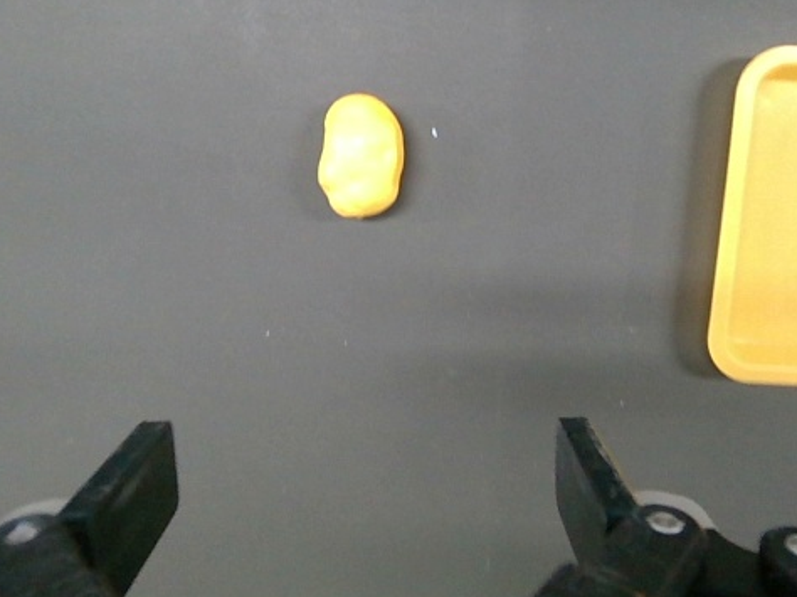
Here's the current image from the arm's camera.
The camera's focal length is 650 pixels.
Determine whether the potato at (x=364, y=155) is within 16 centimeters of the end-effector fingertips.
no
